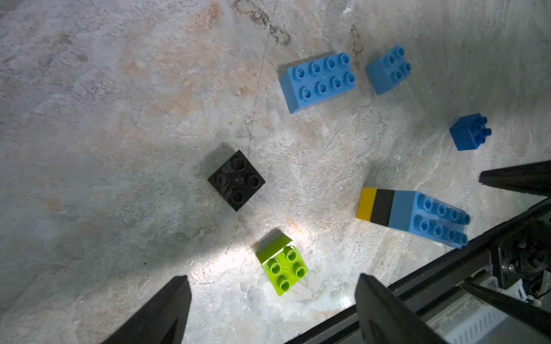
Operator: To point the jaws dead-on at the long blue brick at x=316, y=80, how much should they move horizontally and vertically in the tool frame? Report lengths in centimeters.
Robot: right by 3.9cm, then up by 8.1cm
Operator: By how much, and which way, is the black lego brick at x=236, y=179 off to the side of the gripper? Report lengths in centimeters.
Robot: left by 2.7cm
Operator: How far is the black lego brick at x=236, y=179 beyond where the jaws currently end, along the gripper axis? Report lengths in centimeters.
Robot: 6.5cm
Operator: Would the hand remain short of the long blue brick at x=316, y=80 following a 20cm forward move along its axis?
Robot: nope
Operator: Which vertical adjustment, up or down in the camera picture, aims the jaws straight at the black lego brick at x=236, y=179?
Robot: up
